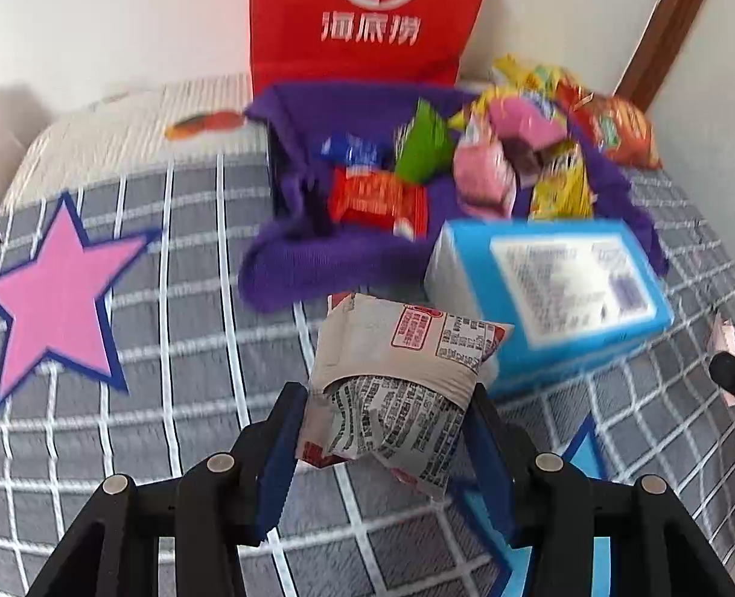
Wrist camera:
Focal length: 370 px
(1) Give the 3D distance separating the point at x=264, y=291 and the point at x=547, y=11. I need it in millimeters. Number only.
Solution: 566
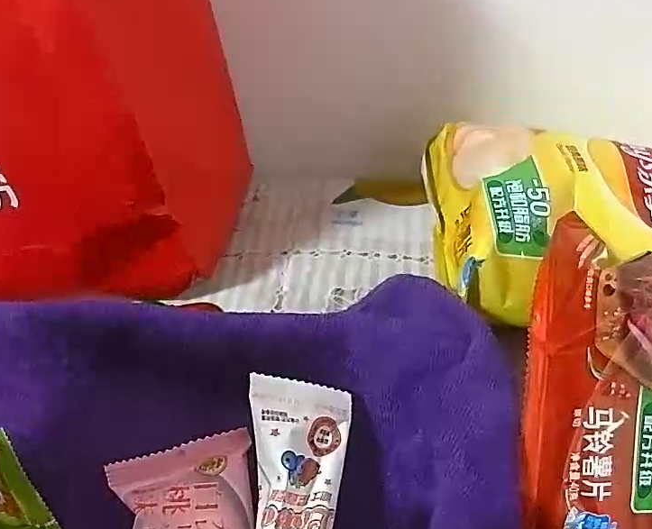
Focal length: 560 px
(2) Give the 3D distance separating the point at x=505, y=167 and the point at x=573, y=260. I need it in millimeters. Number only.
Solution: 59
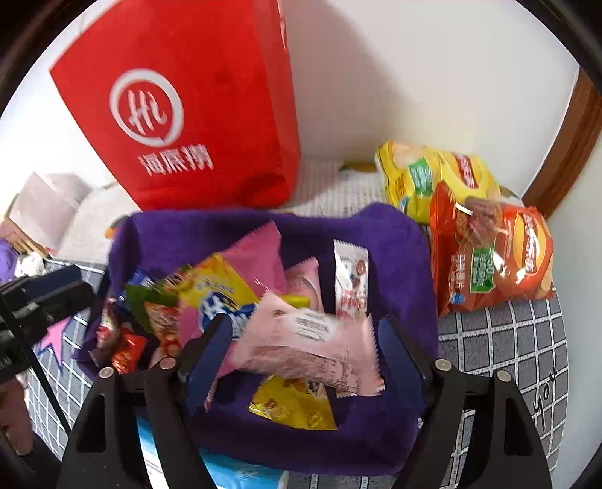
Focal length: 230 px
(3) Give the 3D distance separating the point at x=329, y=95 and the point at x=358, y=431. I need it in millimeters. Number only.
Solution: 346
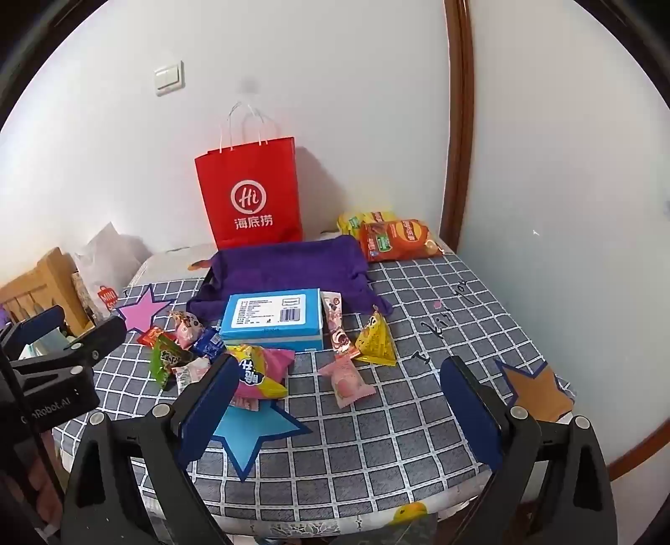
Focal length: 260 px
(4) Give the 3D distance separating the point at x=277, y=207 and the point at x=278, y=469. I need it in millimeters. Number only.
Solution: 518
